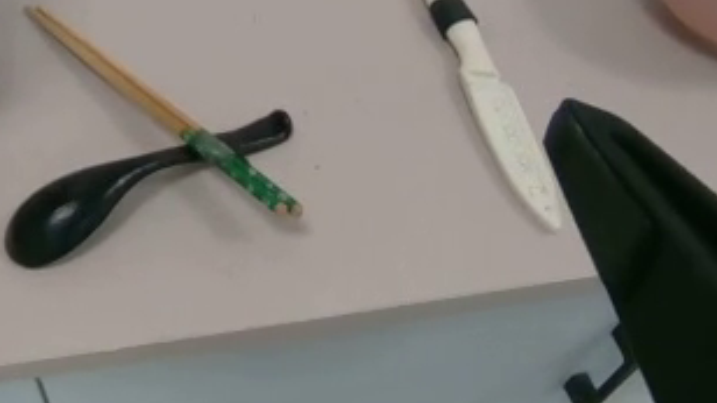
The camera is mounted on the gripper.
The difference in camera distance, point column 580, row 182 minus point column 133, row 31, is -0.337 meters.
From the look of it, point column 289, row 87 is 0.449 meters from the camera.
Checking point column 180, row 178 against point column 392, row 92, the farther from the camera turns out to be point column 392, row 92.
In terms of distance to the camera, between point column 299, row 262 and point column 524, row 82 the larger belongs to point column 524, row 82.
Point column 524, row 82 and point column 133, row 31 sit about 0.241 meters from each other.
